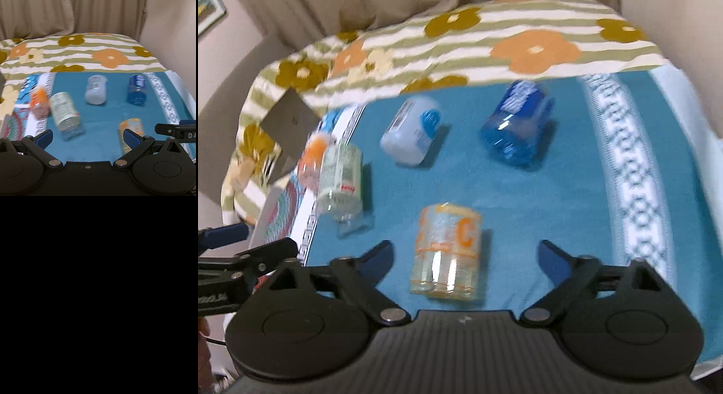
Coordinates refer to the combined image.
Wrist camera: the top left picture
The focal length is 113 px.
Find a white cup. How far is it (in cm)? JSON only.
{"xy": [96, 90], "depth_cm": 29.8}
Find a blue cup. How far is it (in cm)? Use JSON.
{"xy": [137, 89], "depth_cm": 30.1}
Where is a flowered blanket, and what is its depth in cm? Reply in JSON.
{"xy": [105, 56], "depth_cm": 82.1}
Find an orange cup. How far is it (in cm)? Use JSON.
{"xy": [39, 101], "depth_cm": 27.4}
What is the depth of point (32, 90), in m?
0.299
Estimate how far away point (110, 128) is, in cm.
29.6
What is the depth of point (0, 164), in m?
0.045
